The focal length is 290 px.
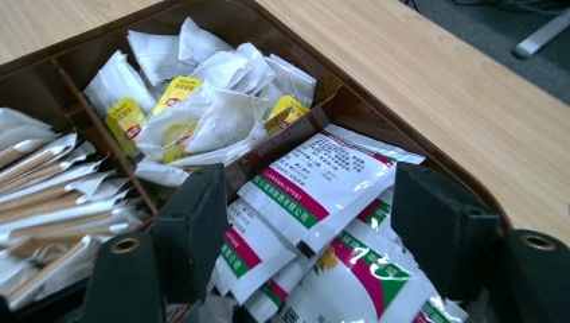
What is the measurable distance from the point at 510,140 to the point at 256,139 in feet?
0.692

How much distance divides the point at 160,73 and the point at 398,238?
6.86 inches

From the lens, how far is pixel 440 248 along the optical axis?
0.075m

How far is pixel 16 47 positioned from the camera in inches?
10.17

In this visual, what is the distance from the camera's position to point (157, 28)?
0.203 metres

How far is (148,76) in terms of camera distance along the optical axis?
7.45 inches

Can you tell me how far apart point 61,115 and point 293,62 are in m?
0.163

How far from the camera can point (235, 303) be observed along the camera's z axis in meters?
0.122

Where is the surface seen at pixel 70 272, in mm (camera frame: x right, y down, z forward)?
(-90, 47, 122)

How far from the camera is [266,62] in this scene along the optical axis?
18.8cm

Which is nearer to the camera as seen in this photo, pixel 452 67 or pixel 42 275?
pixel 42 275

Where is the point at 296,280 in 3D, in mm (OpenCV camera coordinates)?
(5, 54, 132)

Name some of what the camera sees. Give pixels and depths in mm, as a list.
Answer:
- white packets [323,182]: 155 mm

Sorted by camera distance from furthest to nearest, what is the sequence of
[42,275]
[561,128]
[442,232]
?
[561,128] > [42,275] > [442,232]

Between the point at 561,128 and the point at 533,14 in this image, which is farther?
the point at 533,14

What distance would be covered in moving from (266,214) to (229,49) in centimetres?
14.3

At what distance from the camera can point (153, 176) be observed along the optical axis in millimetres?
151

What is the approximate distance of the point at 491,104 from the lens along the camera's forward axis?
25.2cm
